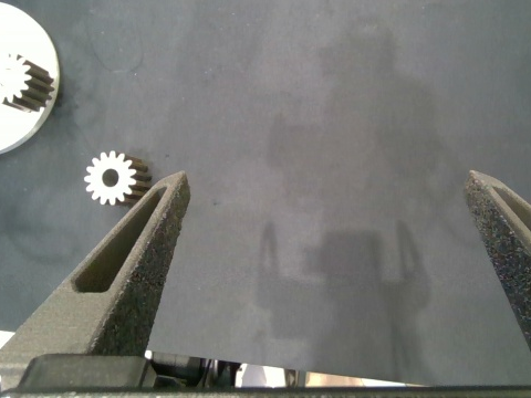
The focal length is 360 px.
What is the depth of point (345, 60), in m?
0.290
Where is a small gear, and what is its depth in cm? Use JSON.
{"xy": [117, 178], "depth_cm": 28.7}
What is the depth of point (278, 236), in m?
0.285
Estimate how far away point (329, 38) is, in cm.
29.3
